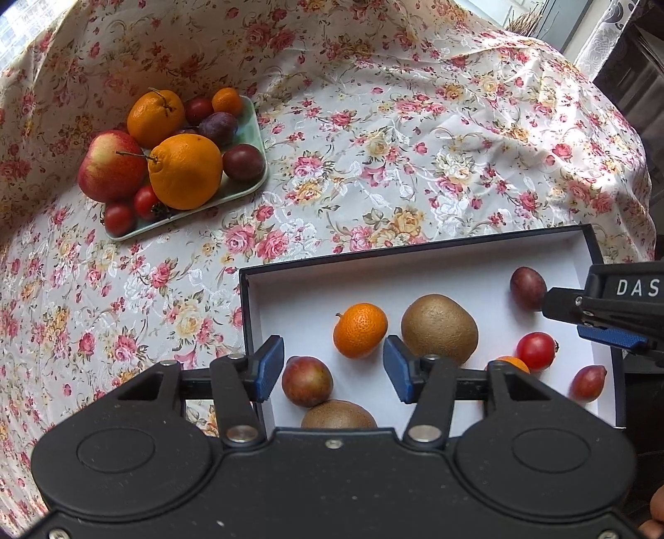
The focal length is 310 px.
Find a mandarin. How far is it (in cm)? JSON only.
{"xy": [359, 330], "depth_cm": 19.5}
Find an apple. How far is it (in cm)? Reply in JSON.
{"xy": [110, 165], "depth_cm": 21.4}
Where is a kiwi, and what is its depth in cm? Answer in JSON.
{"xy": [439, 330], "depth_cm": 19.4}
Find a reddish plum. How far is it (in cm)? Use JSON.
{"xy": [307, 382], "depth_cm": 19.4}
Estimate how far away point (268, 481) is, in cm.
4.6
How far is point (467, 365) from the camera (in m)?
0.225
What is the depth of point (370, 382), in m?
0.222
